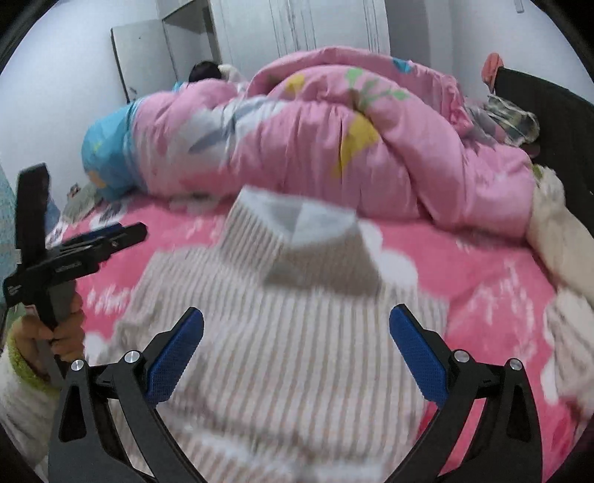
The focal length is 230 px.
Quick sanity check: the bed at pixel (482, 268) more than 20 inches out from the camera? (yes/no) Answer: no
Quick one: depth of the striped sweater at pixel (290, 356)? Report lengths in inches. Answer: 8.2 inches
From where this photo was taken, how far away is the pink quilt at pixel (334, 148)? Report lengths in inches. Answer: 13.9 inches
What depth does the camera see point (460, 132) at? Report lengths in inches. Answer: 15.6 inches
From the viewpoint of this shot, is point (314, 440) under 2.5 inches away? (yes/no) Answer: no
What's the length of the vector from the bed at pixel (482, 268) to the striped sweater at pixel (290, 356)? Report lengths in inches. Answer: 12.3 inches
